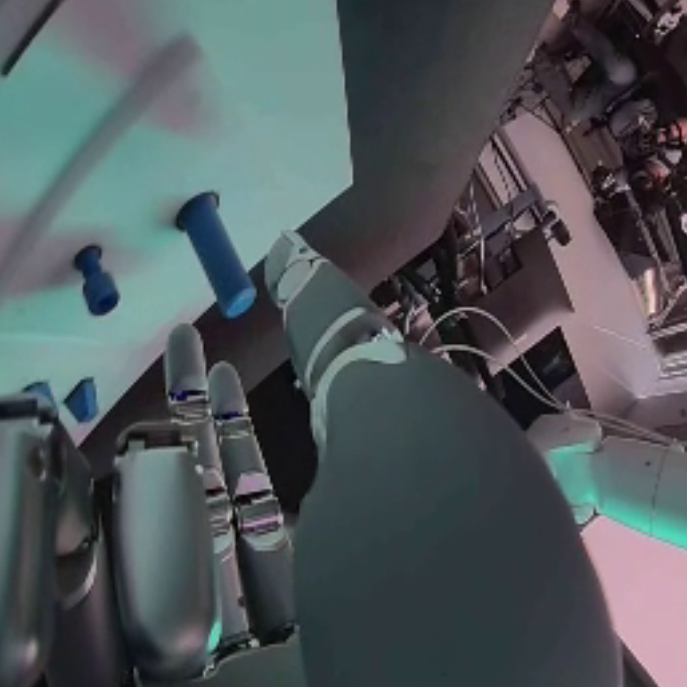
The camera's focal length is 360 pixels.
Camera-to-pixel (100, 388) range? ~21.3 centimetres
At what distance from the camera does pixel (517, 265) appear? ~142.6 centimetres
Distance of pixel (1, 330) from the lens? ~10.6 centimetres
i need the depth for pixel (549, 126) ~253.3 centimetres
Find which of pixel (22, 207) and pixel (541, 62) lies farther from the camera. Pixel (541, 62)
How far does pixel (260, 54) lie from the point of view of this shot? ~11.3 centimetres
